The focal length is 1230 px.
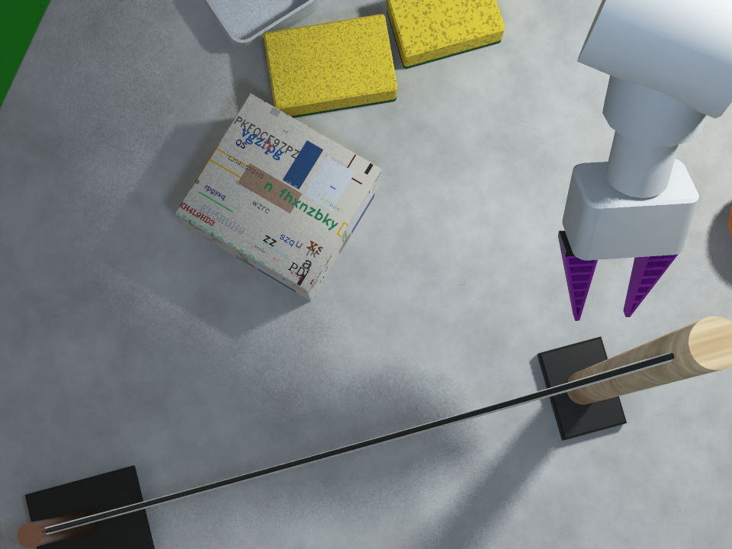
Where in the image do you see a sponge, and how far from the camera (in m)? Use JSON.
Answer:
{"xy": [331, 66], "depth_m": 1.119}

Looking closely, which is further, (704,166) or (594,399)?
(704,166)

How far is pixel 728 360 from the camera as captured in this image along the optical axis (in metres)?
0.673

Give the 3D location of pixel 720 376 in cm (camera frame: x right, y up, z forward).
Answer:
(32.2, -9.2, 111.4)

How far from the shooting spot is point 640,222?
84.6 centimetres

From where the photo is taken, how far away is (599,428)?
1093mm

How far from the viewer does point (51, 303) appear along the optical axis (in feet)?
3.695

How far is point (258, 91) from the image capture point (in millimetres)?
1155

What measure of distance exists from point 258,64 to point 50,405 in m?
0.370

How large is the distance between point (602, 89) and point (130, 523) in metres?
0.588

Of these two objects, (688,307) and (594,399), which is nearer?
(594,399)

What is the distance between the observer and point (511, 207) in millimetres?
1138

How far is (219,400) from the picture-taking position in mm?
1112

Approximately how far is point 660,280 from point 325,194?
0.321 meters

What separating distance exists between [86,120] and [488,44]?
0.385 m

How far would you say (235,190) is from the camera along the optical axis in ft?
3.507

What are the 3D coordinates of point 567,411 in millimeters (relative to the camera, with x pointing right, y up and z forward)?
(180, -122, 1095)
